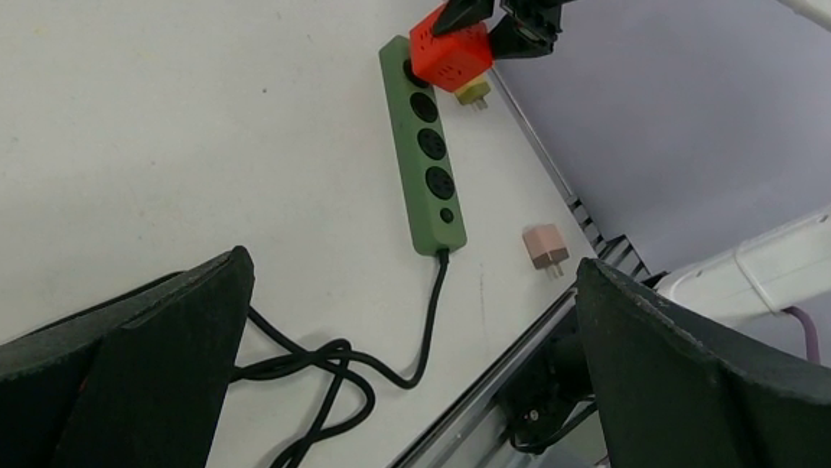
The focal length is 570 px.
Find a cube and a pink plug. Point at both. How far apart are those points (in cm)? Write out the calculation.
Cube: at (450, 48), depth ≈ 54.4 cm
Pink plug: at (546, 246), depth ≈ 64.6 cm
Offset in the image plane ≈ 22.8 cm
Depth offset = 64.6 − 54.4 = 10.2 cm
Total distance = √(offset in the image plane² + depth offset²) = √(22.8² + 10.2²) = 25.0 cm
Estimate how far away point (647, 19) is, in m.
0.71
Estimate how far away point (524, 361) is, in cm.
56.3
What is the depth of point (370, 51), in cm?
62.7
